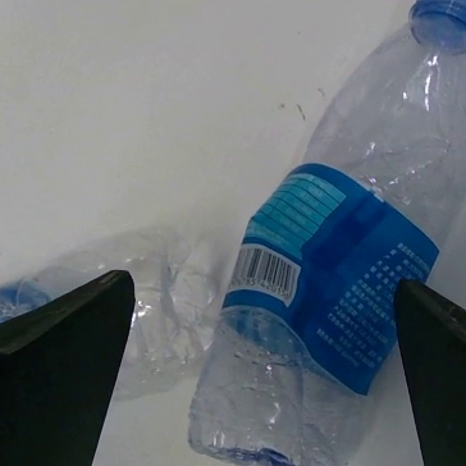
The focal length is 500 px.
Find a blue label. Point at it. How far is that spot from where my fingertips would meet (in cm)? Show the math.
Where the fingertips would meet: at (261, 290), depth ≈ 14.9 cm
Blue label: at (328, 249), depth ≈ 17.8 cm
Forward = object depth - fingertip depth = 17.8 - 14.9 = 2.9 cm
Right of the fingertips ≈ 2.3 cm
Down from the fingertips ≈ -1.1 cm
Straight-line distance = √(forward² + right² + down²) = √(2.9² + 2.3² + (-1.1)²) = 3.9 cm
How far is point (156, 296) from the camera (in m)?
0.206
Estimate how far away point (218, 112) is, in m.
0.269
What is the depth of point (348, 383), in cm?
19.2
